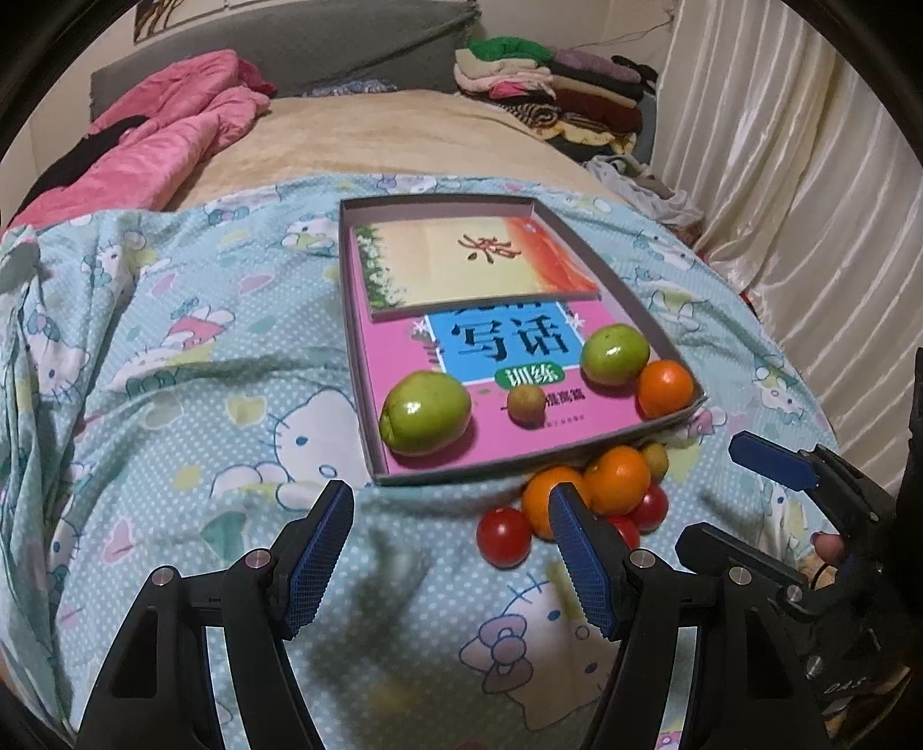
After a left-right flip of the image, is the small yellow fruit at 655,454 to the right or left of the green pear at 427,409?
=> left
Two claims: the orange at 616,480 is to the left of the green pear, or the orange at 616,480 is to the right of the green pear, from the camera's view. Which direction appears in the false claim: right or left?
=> left
